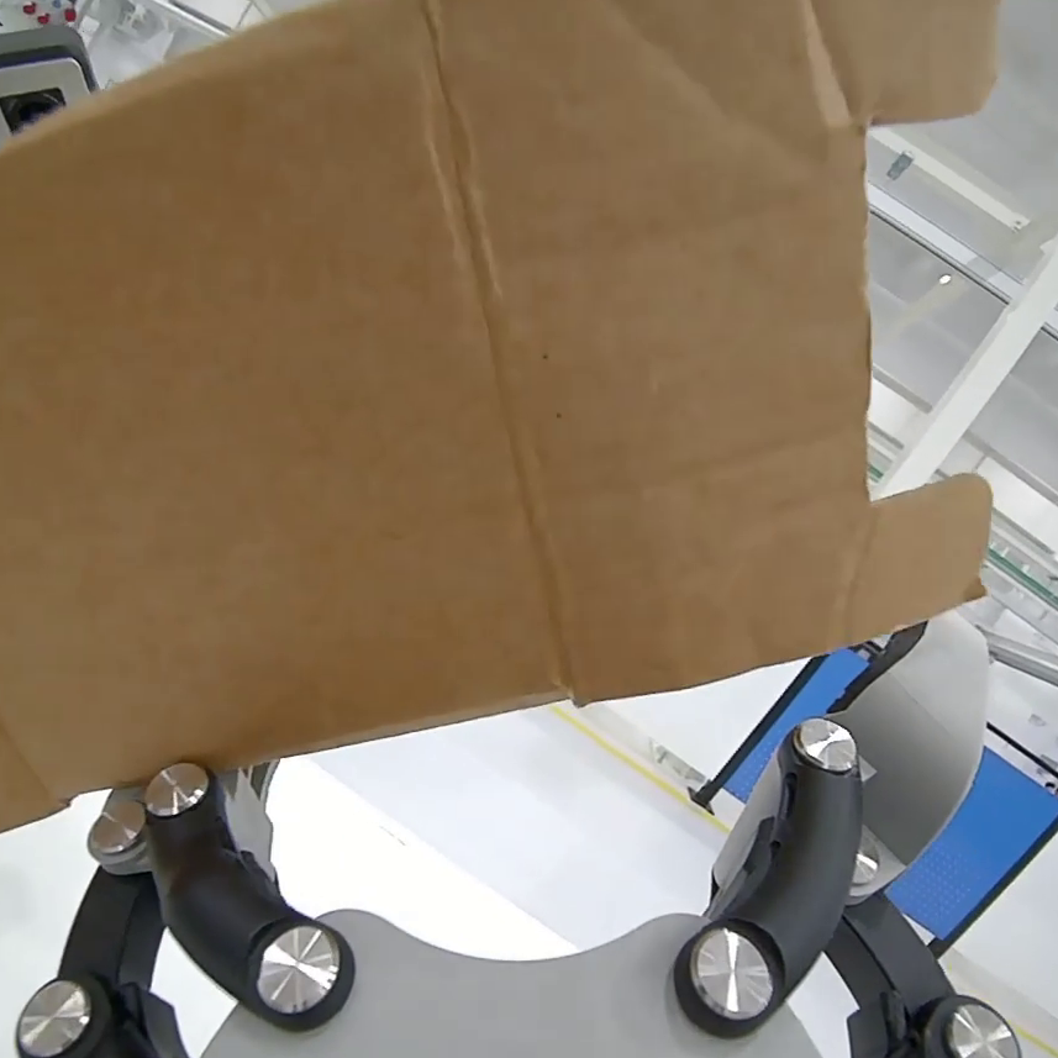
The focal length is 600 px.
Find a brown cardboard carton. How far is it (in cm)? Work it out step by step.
Pixel: (431, 361)
Edge pixels: (299, 14), (468, 715)
Size in pixels = √((468 - 299)² + (715 - 14)²) = 721 px
True size ≈ 9.9 cm
Depth = focal length × true size / size in pixels = 600 × 9.9 / 721 = 8.2 cm
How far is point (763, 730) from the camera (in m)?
2.708
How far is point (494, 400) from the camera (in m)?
0.084
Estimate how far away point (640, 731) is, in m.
2.870
